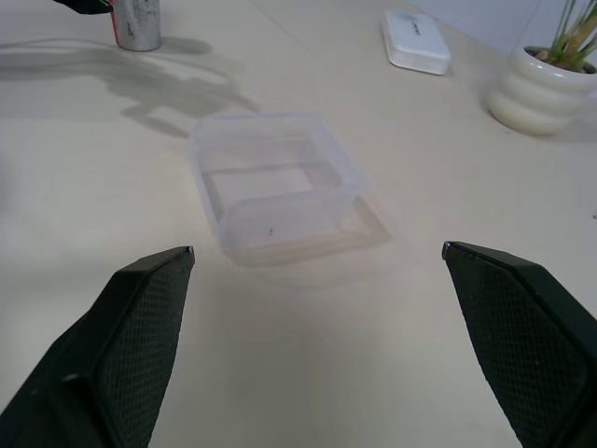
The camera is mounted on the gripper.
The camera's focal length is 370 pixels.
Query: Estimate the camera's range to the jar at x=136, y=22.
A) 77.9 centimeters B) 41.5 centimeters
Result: B
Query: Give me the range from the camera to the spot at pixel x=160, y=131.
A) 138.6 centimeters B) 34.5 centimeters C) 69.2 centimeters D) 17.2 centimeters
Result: B
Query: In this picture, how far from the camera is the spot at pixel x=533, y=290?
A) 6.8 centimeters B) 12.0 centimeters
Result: A
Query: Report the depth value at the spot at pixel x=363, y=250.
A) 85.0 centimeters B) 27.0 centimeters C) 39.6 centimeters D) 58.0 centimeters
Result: B
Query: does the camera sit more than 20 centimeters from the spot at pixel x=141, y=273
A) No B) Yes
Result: A
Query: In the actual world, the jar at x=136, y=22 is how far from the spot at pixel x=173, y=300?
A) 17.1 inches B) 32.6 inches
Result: A
